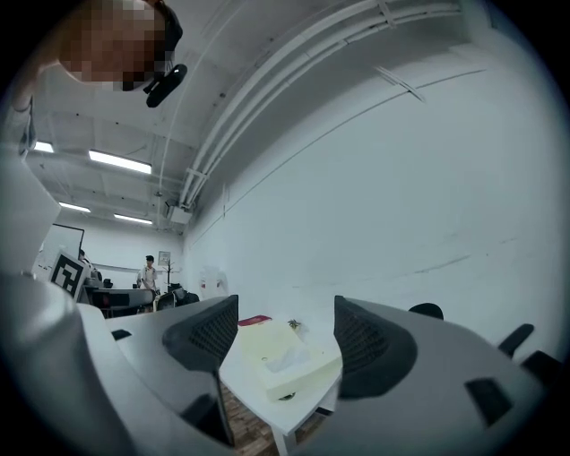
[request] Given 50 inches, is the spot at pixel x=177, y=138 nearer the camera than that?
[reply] No.
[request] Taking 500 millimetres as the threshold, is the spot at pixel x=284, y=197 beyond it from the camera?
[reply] Yes.
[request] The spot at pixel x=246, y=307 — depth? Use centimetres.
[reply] 121.5
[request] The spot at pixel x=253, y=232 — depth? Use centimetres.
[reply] 135.8
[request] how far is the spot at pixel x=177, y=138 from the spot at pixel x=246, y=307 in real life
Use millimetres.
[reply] 2945
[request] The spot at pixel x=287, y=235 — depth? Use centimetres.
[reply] 104.6
